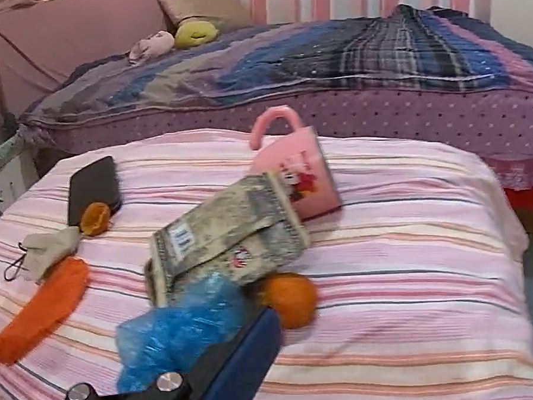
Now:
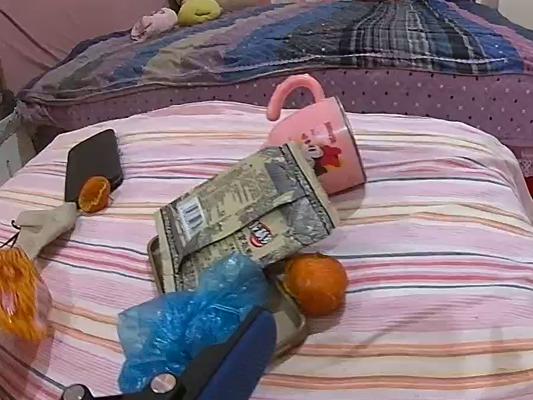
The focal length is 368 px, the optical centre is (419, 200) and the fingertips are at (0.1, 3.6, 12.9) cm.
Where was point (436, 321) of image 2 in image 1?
[397, 333]
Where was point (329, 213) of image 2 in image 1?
[301, 236]
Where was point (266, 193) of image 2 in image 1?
[246, 218]
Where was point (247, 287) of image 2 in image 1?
[226, 303]
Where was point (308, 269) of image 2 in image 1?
[282, 288]
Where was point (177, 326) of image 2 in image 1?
[164, 336]
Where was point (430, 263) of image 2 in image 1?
[396, 281]
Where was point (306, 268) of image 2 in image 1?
[280, 286]
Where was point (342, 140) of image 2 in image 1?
[317, 167]
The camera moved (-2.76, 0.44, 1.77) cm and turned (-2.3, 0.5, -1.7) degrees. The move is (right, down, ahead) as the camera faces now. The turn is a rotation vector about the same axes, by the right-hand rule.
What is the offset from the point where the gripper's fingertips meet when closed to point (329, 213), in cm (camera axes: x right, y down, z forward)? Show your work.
Same point in image 1: (301, 236)
Lens distortion: too large to triangulate
Depth: about 21.8 cm
Right of the camera: about -5.5 cm
Down from the camera: about 0.8 cm
Offset = (right, down, depth) - fingertips = (-5.5, 0.8, 21.8) - (0.1, 3.6, 12.9) = (-5.6, -2.8, 8.9) cm
Between the fingers? no
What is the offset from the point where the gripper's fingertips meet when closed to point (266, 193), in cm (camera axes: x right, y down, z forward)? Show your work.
Same point in image 1: (246, 218)
Lens distortion: too large to triangulate
Depth: about 22.9 cm
Right of the camera: about -10.2 cm
Down from the camera: about -0.5 cm
Offset = (right, down, depth) - fingertips = (-10.2, -0.5, 22.9) - (0.1, 3.6, 12.9) = (-10.3, -4.1, 10.0) cm
Between the fingers? no
